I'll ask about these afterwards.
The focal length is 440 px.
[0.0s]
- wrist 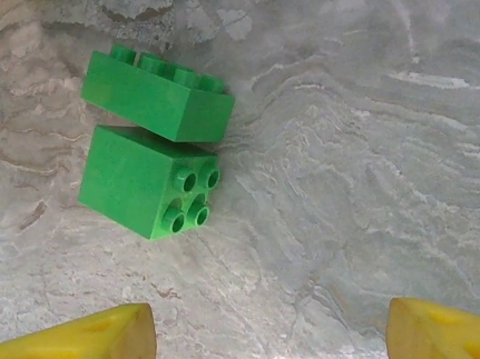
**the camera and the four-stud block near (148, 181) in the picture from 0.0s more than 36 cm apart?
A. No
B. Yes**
A

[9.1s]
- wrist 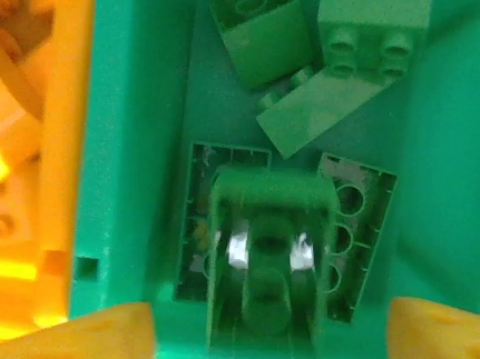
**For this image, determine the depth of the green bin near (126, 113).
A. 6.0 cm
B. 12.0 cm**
B

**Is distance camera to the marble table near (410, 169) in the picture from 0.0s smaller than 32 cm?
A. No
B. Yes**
B

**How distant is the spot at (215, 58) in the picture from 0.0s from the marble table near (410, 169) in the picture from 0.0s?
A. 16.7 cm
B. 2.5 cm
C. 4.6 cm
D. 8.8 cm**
D

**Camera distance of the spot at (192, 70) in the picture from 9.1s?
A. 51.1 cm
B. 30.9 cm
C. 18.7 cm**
C

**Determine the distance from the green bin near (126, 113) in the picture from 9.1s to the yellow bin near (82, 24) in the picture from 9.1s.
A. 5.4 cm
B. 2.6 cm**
B

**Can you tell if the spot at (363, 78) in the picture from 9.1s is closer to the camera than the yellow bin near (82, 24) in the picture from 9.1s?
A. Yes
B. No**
B

